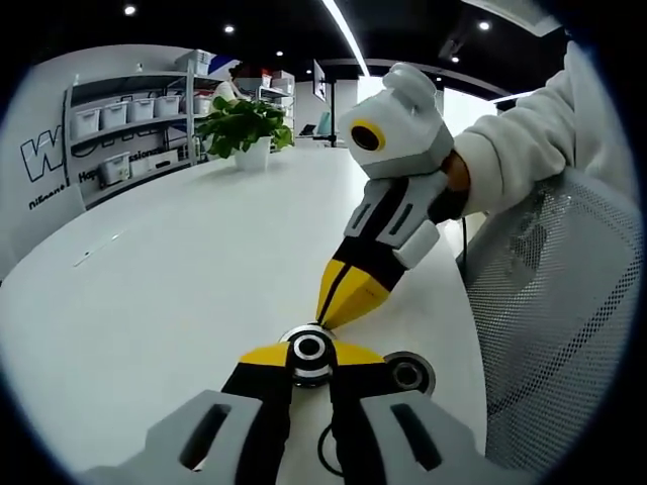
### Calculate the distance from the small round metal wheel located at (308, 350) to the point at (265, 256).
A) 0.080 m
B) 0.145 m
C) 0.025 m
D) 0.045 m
B) 0.145 m

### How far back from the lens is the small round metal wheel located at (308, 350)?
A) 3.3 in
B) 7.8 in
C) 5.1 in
C) 5.1 in

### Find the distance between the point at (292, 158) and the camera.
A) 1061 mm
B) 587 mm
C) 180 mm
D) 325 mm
A) 1061 mm

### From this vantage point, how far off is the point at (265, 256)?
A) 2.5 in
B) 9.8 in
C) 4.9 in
B) 9.8 in

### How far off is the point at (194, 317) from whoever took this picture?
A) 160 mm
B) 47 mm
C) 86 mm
A) 160 mm

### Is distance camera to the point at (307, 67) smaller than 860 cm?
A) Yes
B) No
A) Yes

